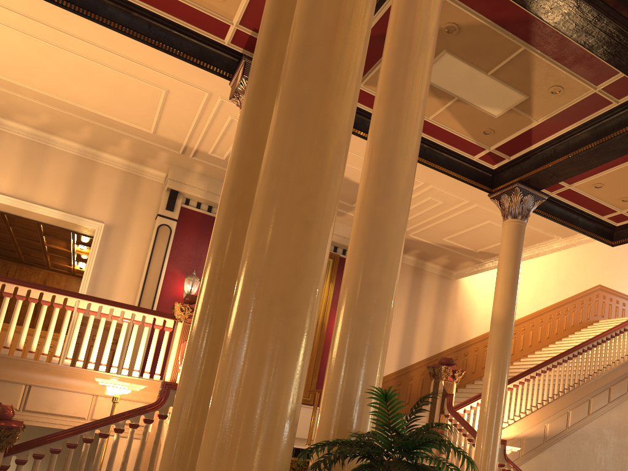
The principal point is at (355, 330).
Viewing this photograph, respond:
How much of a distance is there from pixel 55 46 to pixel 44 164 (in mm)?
3203

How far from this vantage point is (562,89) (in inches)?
250

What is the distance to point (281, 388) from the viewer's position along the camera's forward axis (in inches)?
77.9

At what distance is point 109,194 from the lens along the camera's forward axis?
406 inches

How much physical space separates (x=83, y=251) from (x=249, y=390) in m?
11.6

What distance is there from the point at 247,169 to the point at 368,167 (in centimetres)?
84

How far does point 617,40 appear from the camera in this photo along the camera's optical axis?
5.11 meters

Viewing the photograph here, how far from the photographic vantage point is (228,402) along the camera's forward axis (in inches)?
76.7

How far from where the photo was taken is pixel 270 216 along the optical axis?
81.7 inches

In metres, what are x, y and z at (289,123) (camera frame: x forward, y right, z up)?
(2.15, -0.28, 0.83)

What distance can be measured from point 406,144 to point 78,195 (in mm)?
8818

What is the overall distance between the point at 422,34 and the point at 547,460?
27.5 ft

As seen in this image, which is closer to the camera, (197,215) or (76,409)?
(76,409)

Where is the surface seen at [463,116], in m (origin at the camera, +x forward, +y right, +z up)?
(7.18, 1.41, 2.88)

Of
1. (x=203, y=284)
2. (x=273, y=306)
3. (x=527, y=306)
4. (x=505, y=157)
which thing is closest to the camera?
(x=273, y=306)

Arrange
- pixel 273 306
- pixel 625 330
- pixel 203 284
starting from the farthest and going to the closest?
pixel 625 330, pixel 203 284, pixel 273 306

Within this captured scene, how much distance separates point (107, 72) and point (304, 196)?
286 inches

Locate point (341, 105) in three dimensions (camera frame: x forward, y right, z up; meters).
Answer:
(2.21, -0.07, 0.93)

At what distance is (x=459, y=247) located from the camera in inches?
483

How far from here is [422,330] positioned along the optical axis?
1344 centimetres

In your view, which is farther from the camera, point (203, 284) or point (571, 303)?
point (571, 303)

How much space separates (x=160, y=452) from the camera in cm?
656

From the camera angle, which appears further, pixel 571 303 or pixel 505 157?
pixel 571 303
